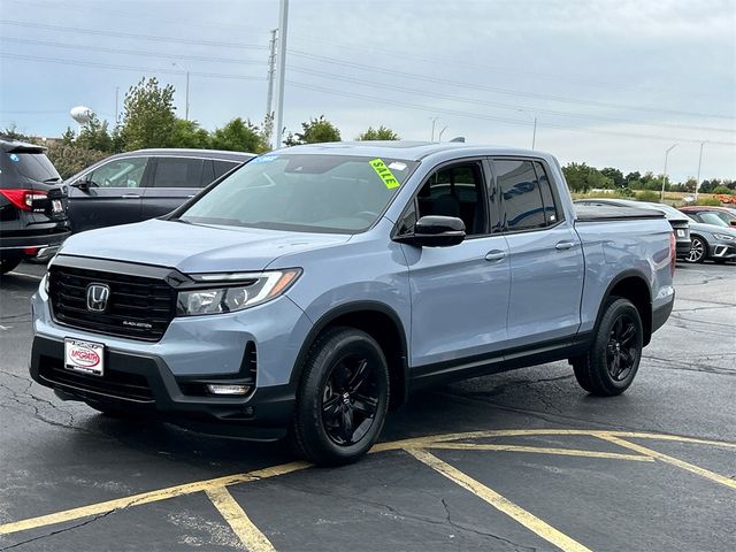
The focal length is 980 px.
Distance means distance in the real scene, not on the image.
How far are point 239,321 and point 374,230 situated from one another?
3.92 feet

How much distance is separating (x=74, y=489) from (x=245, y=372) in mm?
1047

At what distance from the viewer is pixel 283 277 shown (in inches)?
205

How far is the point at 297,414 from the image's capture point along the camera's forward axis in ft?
17.5

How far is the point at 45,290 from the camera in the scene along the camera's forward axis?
19.0 feet

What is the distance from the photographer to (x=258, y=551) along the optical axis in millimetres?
4297

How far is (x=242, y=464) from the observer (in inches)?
221

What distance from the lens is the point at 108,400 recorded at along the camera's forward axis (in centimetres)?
529

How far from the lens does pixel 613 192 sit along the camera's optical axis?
6750 cm

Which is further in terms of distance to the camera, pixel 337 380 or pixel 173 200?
pixel 173 200

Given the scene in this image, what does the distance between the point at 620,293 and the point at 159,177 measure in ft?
28.3

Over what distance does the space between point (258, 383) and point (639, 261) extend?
4.18 metres

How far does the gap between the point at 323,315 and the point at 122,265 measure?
1.12 meters

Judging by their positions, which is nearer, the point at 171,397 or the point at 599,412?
the point at 171,397

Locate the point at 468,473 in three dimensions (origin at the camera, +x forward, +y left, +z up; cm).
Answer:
(565, -58, -113)

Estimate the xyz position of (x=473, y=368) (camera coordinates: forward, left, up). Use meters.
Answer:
(6.49, -0.69, -0.61)

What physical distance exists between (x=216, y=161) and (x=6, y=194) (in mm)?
3861

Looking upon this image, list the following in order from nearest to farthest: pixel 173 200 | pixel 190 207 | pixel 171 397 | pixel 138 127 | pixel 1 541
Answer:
pixel 1 541, pixel 171 397, pixel 190 207, pixel 173 200, pixel 138 127

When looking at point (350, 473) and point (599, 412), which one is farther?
point (599, 412)

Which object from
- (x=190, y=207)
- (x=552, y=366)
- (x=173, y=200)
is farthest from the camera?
(x=173, y=200)

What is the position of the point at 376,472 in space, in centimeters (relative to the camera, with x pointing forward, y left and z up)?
(557, -5, -111)

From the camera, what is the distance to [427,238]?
5.92m

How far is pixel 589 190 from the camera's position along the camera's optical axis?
239ft
